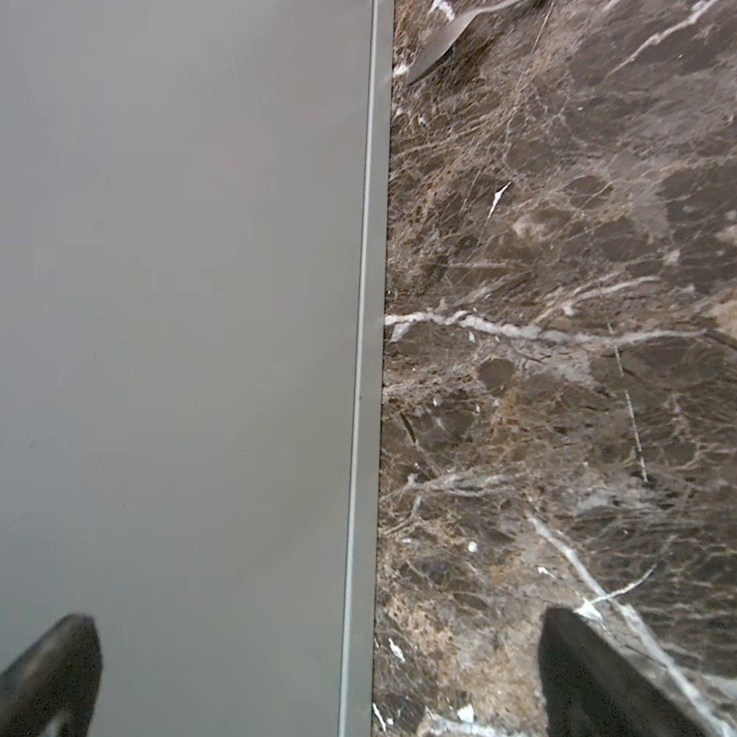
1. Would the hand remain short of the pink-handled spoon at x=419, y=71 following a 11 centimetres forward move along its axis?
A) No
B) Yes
B
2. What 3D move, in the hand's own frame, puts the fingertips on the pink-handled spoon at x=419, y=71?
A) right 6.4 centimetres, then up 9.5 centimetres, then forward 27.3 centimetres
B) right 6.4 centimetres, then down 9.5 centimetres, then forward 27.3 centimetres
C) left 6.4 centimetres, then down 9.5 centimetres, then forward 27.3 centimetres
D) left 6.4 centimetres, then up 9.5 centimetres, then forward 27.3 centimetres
A
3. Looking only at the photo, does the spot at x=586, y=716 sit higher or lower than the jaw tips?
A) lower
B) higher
A
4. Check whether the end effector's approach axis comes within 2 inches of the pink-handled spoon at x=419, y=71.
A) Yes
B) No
B
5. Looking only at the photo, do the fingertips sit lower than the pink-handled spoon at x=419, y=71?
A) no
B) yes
B
